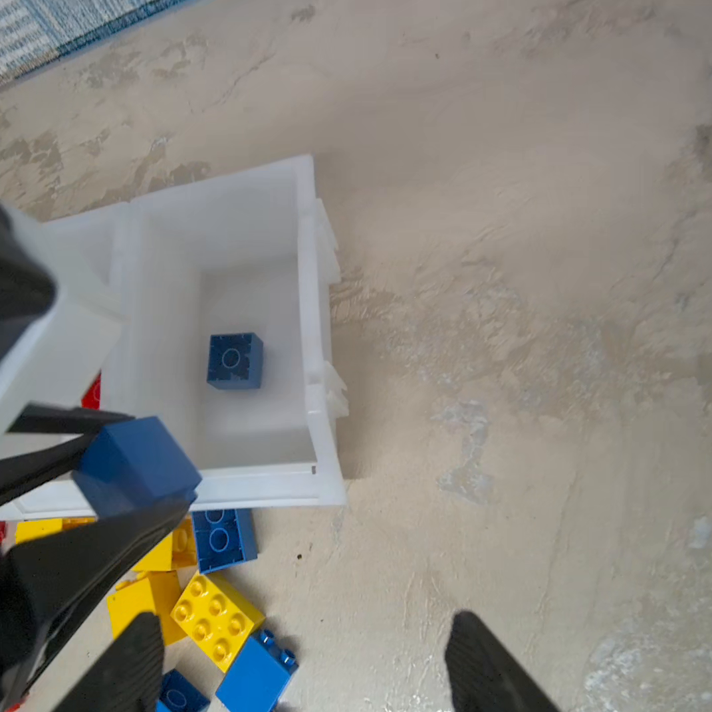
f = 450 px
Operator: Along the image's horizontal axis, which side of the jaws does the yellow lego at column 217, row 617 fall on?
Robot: left
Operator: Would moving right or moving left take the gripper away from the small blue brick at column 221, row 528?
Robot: right
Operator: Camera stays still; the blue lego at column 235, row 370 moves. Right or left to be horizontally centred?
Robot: right
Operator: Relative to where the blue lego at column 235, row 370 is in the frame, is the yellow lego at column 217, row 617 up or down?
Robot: down
